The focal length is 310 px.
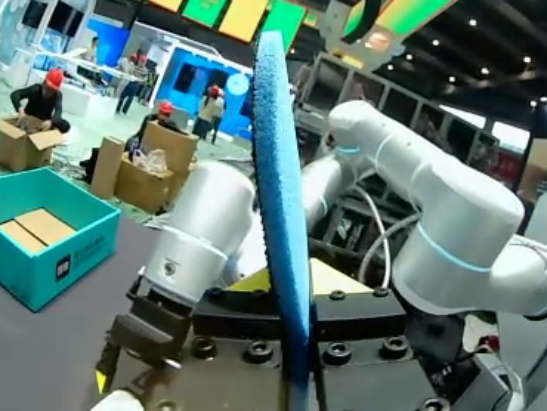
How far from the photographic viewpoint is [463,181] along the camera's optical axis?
0.324m

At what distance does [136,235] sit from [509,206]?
1.015 meters

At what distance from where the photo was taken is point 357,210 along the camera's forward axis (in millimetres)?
2384

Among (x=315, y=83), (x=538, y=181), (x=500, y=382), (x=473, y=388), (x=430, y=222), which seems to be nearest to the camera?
(x=430, y=222)

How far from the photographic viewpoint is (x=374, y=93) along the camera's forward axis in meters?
2.153

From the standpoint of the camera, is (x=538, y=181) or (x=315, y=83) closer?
(x=315, y=83)

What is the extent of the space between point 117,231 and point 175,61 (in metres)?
6.757

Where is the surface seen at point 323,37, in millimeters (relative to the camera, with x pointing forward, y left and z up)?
(6576, -1116, 3944)

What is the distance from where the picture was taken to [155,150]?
116.83 inches

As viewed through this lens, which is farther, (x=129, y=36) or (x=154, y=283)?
(x=129, y=36)

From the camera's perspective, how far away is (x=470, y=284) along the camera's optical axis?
32.0 cm

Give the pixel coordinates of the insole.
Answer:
(283, 283)

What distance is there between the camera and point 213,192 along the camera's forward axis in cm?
40.1

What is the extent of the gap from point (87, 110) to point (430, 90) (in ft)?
24.755

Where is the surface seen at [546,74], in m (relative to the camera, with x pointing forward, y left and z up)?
(4.824, -6.461, 2.805)

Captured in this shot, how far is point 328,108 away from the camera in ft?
7.221

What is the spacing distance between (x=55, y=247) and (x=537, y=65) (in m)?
8.477

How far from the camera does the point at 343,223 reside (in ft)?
8.312
